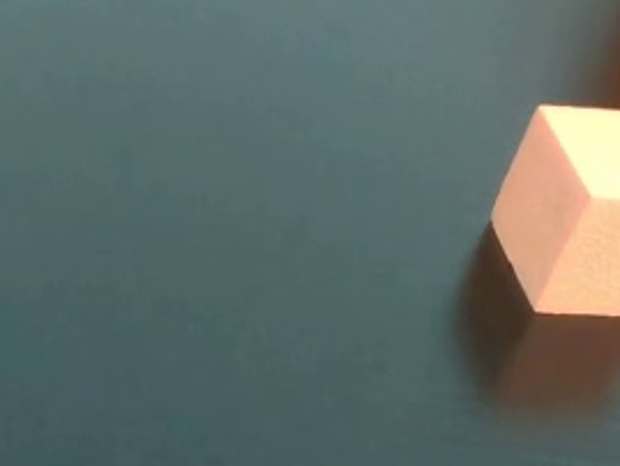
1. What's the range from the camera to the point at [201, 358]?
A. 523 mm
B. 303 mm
B
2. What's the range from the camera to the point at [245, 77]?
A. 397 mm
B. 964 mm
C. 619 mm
A
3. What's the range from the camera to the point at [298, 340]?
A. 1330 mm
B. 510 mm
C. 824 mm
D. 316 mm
D
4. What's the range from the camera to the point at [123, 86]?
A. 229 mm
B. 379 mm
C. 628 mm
B
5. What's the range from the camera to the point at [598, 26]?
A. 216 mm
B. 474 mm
B
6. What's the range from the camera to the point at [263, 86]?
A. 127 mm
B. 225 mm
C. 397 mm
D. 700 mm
C
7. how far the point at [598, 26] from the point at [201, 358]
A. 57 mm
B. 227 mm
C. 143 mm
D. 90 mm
B
